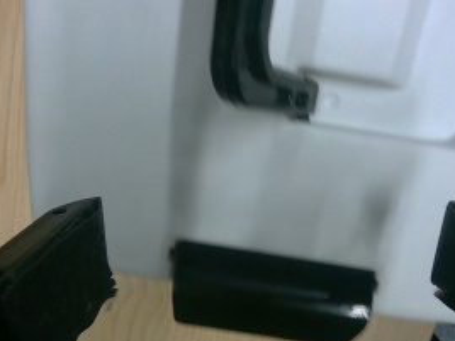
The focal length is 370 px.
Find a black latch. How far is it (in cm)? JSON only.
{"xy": [270, 294], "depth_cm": 12.4}
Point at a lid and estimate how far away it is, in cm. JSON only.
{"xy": [131, 128], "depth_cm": 11.8}
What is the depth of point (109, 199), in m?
0.12
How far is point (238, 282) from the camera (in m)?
0.12
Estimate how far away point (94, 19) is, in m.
0.11
